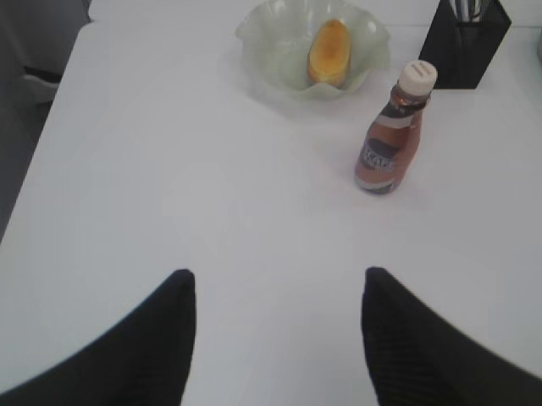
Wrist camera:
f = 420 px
**What width must the gripper clear to close on the bread near (330,51) (cm)?**
~5.2 cm.

**Give the 3D distance separating the bottle near (392,139) and the bread near (330,51). I need it in cm.**
~18.2 cm.

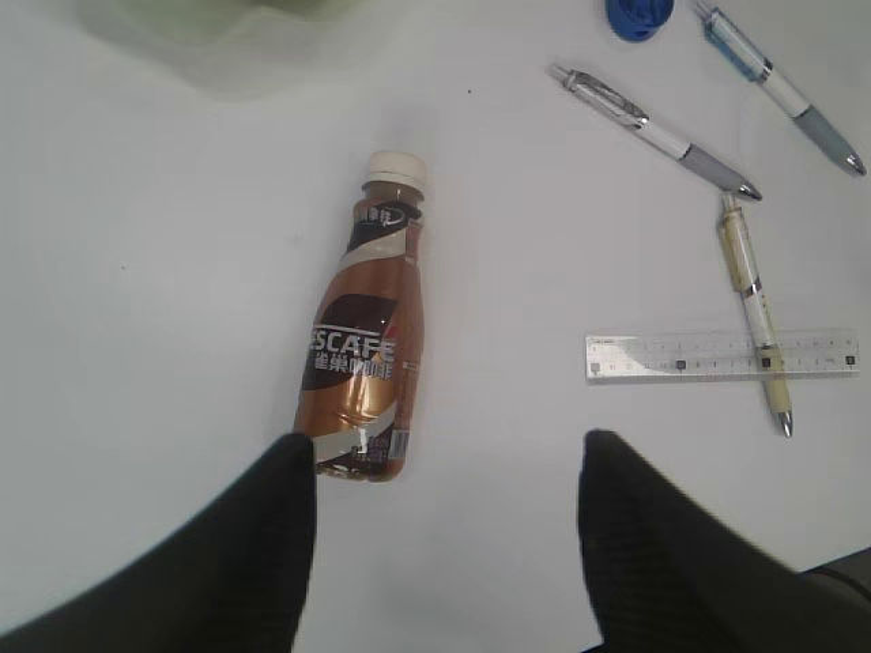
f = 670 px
**Give the 3D distance separating the ruler near (814,354) and the bottle near (368,332). I need it in cm.**
~27.4 cm.

